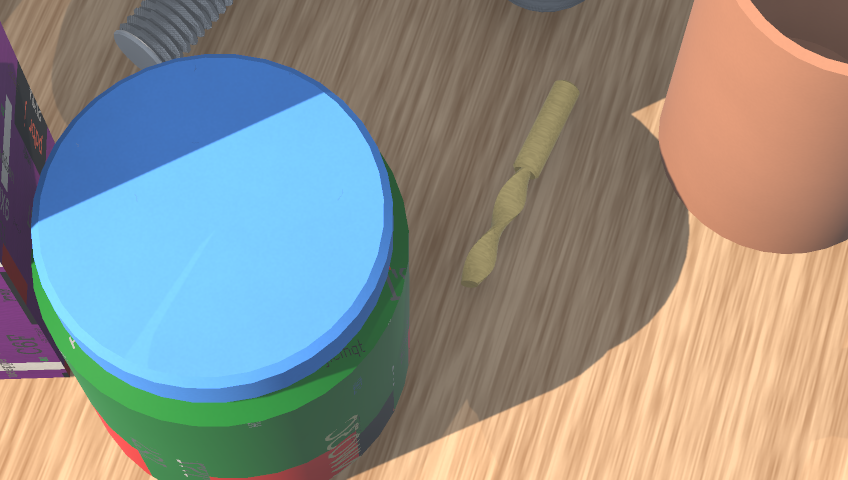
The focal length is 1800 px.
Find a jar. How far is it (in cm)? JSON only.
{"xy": [226, 270], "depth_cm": 40.0}
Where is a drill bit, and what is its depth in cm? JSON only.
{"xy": [519, 181], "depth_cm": 51.1}
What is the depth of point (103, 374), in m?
0.409
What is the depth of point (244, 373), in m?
0.391
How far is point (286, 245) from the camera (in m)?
0.402
